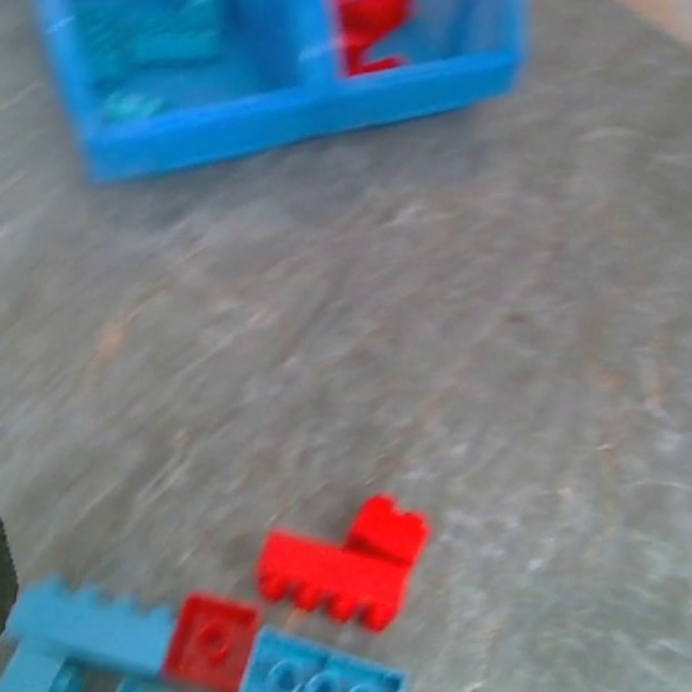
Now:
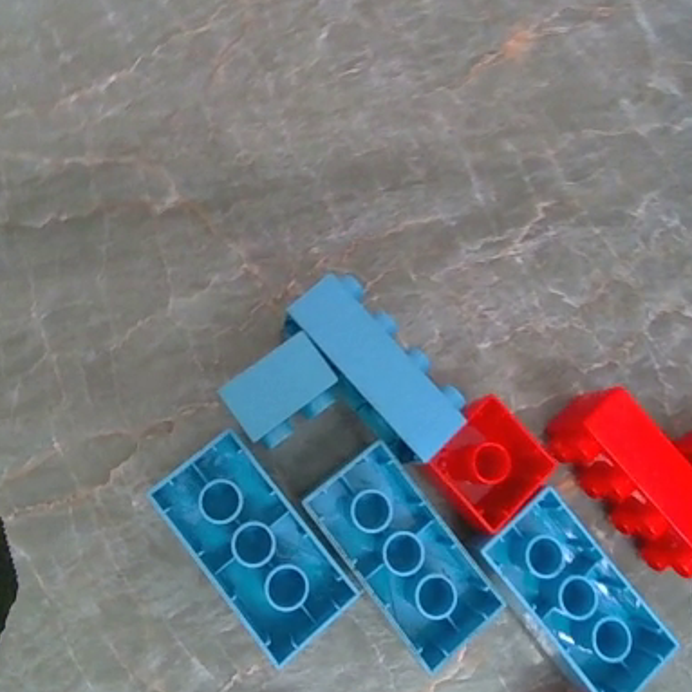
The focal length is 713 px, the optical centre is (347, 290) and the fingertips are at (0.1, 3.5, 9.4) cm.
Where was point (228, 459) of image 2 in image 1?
out of view
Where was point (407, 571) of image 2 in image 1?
out of view
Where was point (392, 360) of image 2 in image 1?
[105, 617]
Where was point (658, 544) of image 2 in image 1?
[364, 613]
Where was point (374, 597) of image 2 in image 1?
out of view
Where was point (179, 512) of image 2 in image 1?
out of view
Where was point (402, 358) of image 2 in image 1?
[105, 611]
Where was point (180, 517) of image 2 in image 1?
out of view
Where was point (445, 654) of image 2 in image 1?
out of view
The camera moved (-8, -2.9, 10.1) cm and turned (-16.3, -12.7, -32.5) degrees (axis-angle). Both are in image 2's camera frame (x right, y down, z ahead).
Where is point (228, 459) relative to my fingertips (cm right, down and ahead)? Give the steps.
In image 1: out of view, so can't triangulate
Depth by eye ≈ 21.8 cm
Right of the camera = (x − centre x) × depth ÷ focal length = (228 − 347) × 21.8 ÷ 713 = -3.6 cm
Down from the camera = (y − centre y) × depth ÷ focal length = (459 − 290) × 21.8 ÷ 713 = 5.2 cm
From the fingertips = (right, down, depth) − fingertips = (-3.6, 5.2, 21.8) − (0.1, 3.5, 9.4) = (-3.7, 1.7, 12.4) cm
Between the fingers? no
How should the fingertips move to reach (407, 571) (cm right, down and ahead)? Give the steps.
In image 1: out of view, so can't triangulate
Depth by eye ≈ 21.4 cm
Right of the camera = (x − centre x) × depth ÷ focal length = (407 − 347) × 21.4 ÷ 713 = 1.8 cm
Down from the camera = (y − centre y) × depth ÷ focal length = (571 − 290) × 21.4 ÷ 713 = 8.4 cm
From the fingertips = (right, down, depth) − fingertips = (1.8, 8.4, 21.4) − (0.1, 3.5, 9.4) = (1.7, 4.9, 12.0) cm
Between the fingers? no
